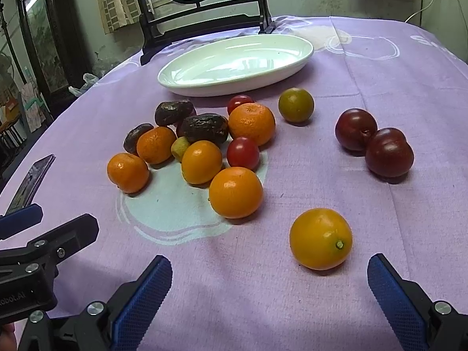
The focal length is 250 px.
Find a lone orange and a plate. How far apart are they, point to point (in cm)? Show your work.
Lone orange: at (320, 238), depth ≈ 12.8 cm
Plate: at (236, 65), depth ≈ 39.2 cm
Offset across the image ≈ 25.9 cm
Depth offset = 39.2 - 12.8 = 26.4 cm
Straight-line distance = sqrt(offset across the image^2 + depth offset^2) = sqrt(25.9^2 + 26.4^2) = 37.0 cm
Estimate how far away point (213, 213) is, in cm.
18.8
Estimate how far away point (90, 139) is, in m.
0.314
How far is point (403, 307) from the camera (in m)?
0.073
